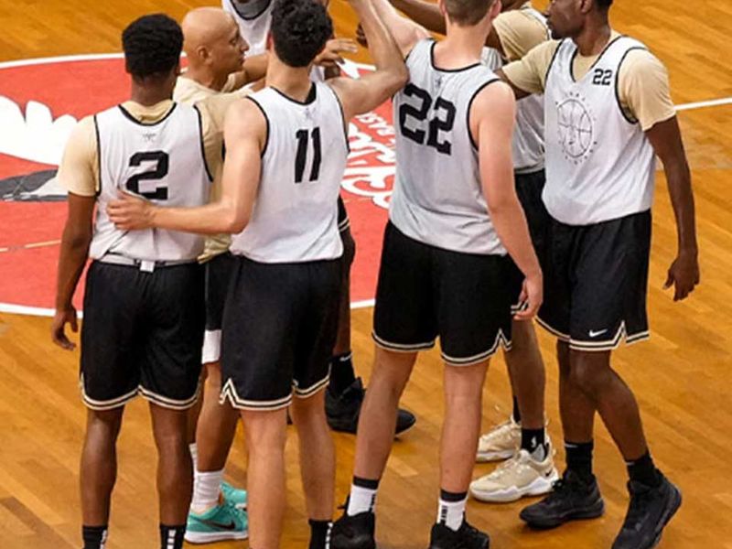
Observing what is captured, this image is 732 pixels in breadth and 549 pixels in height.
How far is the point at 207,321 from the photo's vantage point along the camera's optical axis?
14078mm

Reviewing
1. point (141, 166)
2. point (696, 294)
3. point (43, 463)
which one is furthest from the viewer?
point (696, 294)

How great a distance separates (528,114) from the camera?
15.0m

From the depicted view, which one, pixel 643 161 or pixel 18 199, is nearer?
pixel 643 161

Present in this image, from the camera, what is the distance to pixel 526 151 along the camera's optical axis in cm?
1498

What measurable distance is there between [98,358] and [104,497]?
22.5 inches

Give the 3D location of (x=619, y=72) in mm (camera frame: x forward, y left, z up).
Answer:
(13422, -839, 666)

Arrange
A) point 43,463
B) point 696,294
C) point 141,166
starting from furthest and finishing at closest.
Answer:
point 696,294 → point 43,463 → point 141,166

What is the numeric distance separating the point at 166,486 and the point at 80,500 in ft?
2.14

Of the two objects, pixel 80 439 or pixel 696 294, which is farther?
pixel 696 294

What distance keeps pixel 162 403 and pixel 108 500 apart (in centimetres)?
47

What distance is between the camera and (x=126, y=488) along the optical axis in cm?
1505

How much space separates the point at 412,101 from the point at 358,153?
329 inches

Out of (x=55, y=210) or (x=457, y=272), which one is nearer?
(x=457, y=272)

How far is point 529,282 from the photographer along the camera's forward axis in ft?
43.7

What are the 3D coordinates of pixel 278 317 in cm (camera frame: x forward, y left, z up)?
(1283, 28, -14)

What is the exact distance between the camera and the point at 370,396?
1411 centimetres

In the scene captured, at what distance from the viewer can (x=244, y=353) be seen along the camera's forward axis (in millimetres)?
12898

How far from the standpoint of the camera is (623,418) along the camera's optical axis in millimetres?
14070

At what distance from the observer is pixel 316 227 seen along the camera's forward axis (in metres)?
12.9

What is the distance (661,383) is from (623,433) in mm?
2834

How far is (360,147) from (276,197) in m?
9.30

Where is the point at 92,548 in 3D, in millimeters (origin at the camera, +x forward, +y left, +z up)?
(13391, 900, -903)
